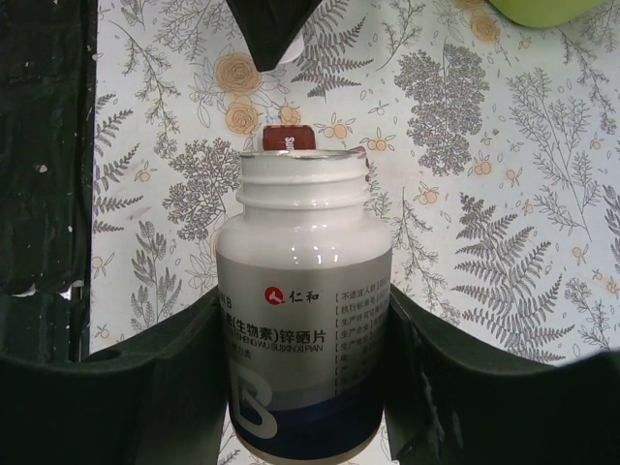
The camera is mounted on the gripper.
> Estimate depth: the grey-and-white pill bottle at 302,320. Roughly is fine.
about 4 inches
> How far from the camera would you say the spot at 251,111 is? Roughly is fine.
about 12 inches
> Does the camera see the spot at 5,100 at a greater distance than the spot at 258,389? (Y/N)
Y
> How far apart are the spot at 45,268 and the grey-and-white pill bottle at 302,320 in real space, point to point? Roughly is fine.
about 10 inches
